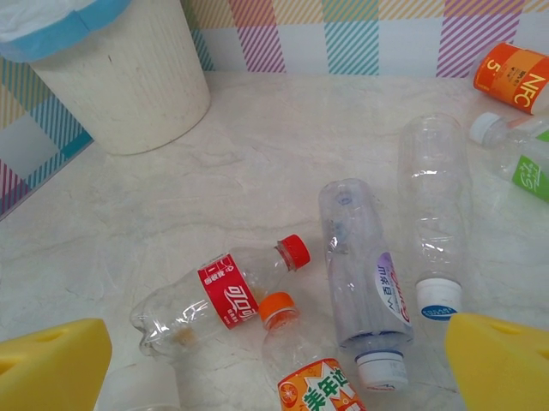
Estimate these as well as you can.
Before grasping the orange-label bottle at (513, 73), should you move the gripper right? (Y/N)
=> Y
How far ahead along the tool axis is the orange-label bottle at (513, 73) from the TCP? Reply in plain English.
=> Roughly 0.342 meters.
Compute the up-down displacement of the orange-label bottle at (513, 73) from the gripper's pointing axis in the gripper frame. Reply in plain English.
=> I'd say 0.041 meters up.
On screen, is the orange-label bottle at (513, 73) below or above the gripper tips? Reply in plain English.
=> In the frame, the orange-label bottle at (513, 73) is above the gripper tips.
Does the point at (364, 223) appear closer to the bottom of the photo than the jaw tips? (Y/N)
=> N.
